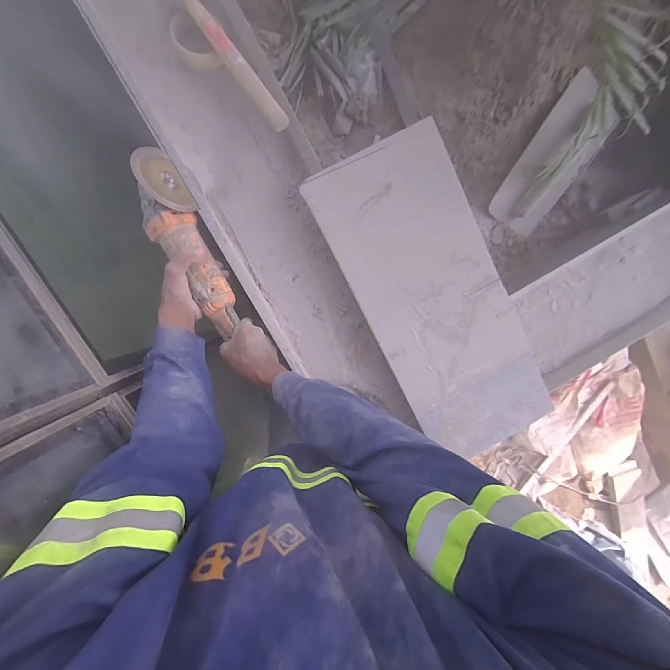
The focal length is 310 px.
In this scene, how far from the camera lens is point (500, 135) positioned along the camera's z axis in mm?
628

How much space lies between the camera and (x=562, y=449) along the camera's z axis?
1.533 m

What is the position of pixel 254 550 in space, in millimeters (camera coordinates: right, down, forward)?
(-62, 166, 238)

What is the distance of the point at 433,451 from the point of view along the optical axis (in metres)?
0.308

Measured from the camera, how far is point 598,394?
154.5 centimetres

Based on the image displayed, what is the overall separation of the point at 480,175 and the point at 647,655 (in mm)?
737

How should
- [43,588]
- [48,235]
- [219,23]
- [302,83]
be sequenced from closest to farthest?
1. [43,588]
2. [219,23]
3. [48,235]
4. [302,83]

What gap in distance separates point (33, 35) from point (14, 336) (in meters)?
0.483

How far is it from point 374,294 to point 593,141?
0.498m

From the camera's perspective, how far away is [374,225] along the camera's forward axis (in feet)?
1.758

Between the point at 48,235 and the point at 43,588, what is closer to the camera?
the point at 43,588

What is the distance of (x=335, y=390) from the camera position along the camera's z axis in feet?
1.449

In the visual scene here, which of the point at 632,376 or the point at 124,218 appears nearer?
the point at 124,218

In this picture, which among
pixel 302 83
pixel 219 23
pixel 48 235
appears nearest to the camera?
pixel 219 23

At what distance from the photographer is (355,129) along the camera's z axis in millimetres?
659

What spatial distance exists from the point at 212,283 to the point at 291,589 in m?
0.445

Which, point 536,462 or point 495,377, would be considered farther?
point 536,462

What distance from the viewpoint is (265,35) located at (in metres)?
0.619

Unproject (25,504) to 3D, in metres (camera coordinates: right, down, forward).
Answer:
(-0.267, 0.146, 0.266)

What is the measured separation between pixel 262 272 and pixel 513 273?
564mm

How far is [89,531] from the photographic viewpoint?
0.798 feet

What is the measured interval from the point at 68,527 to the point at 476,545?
304 millimetres

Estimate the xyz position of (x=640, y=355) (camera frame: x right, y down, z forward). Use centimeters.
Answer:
(179.0, 12.0, 180.8)
